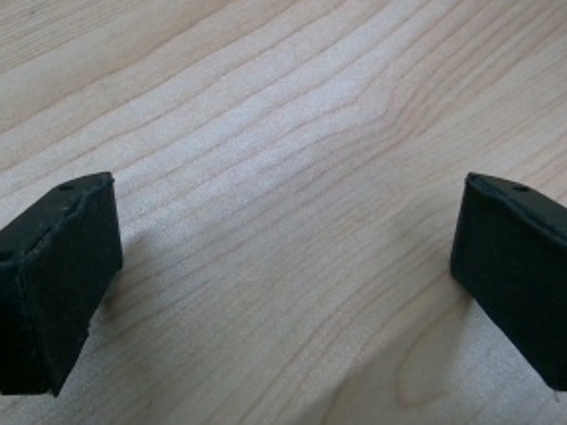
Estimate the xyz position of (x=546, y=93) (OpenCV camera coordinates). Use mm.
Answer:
(76, -34, 128)

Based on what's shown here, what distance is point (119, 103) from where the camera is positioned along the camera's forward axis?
0.12 meters

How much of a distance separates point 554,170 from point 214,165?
9.0 cm

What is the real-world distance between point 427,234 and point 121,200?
76mm

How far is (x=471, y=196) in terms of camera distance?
8.6 centimetres

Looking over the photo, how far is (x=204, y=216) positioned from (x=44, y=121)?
0.173ft

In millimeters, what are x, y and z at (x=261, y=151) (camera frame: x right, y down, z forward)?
(-6, -16, 113)

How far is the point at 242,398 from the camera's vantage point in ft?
0.29

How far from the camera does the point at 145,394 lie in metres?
0.09

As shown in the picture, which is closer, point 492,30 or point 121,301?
point 121,301

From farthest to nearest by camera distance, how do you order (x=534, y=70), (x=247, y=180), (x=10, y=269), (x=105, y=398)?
(x=534, y=70) > (x=247, y=180) > (x=105, y=398) > (x=10, y=269)

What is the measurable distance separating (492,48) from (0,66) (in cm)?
14.7

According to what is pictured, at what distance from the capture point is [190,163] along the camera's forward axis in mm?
110

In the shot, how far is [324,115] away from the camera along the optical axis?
11.9cm

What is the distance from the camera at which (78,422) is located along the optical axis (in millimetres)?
84

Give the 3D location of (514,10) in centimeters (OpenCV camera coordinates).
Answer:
(7.4, -6.5, 14.2)

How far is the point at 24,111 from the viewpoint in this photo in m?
0.11

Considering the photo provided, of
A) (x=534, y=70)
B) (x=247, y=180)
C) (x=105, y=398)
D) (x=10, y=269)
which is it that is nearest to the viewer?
(x=10, y=269)

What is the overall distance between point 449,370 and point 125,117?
101 millimetres

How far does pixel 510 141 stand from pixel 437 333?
0.06 m

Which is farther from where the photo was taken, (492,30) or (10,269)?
(492,30)

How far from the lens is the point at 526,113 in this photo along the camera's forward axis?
12.5 centimetres
